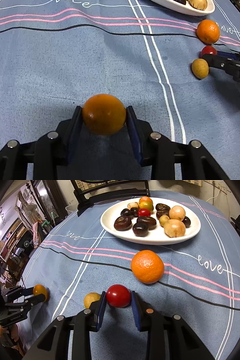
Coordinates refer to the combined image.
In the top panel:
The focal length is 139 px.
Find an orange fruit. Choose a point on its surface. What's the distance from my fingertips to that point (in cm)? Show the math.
Where the fingertips would meet: pixel (103, 109), depth ~ 13.1 cm
Orange fruit: pixel (104, 114), depth ~ 10.2 cm
Ahead = object depth - fingertip depth = 10.2 - 13.1 = -2.9 cm
Right of the fingertips ~ 0.1 cm
Down from the fingertips ~ -0.4 cm
Straight-line distance = sqrt(ahead**2 + right**2 + down**2) = sqrt((-2.9)**2 + 0.1**2 + (-0.4)**2) = 2.9 cm
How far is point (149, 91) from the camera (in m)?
0.15
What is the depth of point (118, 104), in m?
0.11
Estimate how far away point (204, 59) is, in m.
0.16
